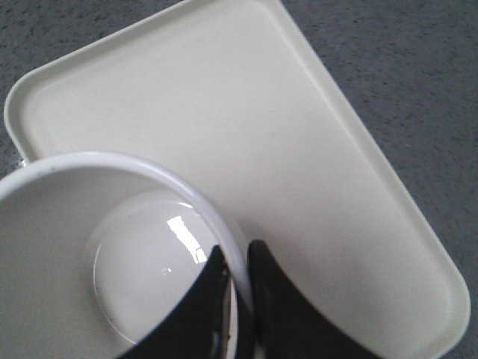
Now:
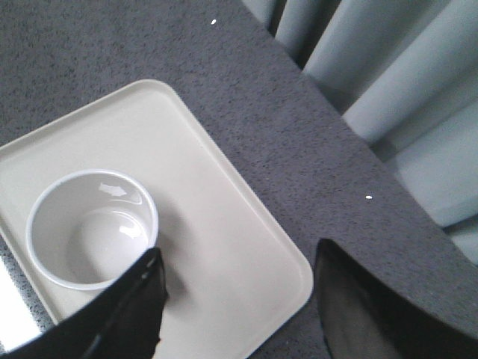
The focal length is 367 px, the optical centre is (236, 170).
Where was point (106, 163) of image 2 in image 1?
[179, 103]
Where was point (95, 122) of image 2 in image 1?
[165, 40]
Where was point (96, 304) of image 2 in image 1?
on the gripper
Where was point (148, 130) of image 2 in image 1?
[238, 58]
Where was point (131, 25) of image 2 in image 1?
out of view
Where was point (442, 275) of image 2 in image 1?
out of view
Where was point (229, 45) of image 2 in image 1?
out of view
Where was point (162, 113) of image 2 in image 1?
[259, 33]
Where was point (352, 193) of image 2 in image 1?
out of view
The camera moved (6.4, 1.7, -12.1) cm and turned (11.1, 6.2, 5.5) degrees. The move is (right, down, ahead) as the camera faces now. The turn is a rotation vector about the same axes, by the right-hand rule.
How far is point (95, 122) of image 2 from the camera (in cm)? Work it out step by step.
In image 1: (165, 40)
Lens distortion: small
With the camera's turn undone = (165, 40) rotated by (-11.1, -6.2, -5.5) degrees = (118, 122)
Shift in x = 118 − 95 = 23 px
Pixels from centre = 118 − 236 = -118 px
Depth = (focal length × move right − pixels from centre × move ahead) / shift = (367 × 6.4 − (-118) × (-12.1)) / 23 = (2348.8 − 1427.8) / 23 = 921 / 23 = 40.0 cm
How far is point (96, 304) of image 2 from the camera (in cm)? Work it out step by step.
In image 1: it moves with the camera, so can't triangulate
Depth ≈ 8.0 cm
